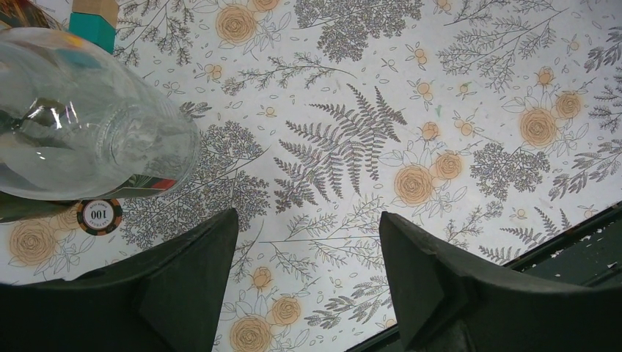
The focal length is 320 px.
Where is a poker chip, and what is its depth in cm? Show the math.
Location: (100, 213)
Edge pixels: (77, 217), (122, 217)
Apparent size = 122 - 77 = 45 px
True size: about 4.1 cm
Depth = focal length * true size / apparent size = 320 * 4.1 / 45 = 29.2 cm
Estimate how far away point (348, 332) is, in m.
0.30
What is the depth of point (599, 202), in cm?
32.5
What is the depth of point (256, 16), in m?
0.31
